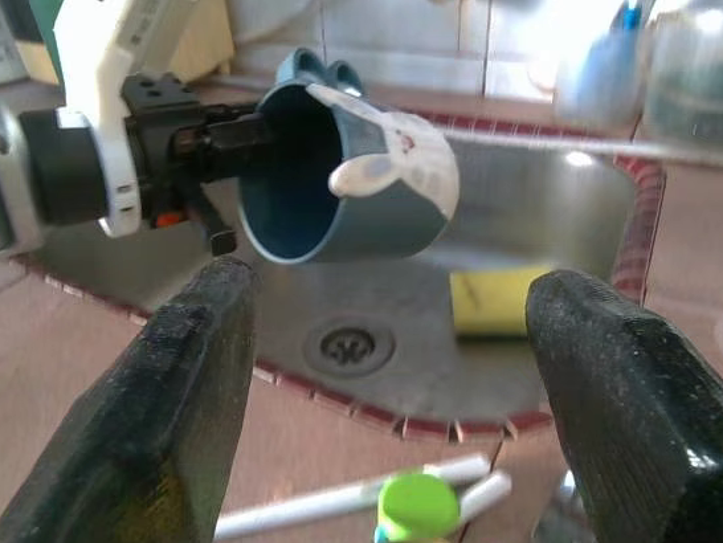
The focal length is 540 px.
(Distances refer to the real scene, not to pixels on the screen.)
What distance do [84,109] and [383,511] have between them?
0.597 ft

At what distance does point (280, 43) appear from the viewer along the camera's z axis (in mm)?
621

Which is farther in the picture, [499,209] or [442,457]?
[499,209]

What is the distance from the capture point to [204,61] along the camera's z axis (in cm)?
58.7

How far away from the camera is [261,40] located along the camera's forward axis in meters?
0.630

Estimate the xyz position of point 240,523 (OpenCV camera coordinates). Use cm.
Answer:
(-4.2, 8.7, 18.6)

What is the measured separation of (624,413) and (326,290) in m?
0.504

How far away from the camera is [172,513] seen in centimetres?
6.2

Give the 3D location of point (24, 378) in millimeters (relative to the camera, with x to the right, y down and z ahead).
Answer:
(-160, 51, 251)

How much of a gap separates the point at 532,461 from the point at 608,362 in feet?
0.482

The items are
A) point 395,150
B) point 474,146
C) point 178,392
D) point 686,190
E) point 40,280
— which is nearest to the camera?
point 178,392

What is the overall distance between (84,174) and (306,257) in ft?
0.313

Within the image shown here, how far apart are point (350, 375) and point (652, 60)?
0.340 metres

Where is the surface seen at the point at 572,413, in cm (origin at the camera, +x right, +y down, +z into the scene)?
(3.3, 2.2, 8.5)

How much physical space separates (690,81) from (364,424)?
32.7cm

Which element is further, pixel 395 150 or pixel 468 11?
pixel 468 11

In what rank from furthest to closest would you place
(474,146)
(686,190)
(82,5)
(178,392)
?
(474,146) → (686,190) → (82,5) → (178,392)

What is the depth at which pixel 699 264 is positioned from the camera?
0.971 feet

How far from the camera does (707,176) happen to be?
375 mm

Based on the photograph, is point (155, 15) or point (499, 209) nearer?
point (155, 15)

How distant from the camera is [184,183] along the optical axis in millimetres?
226

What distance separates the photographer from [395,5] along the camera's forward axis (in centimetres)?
53.7

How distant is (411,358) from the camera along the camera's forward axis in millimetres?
482
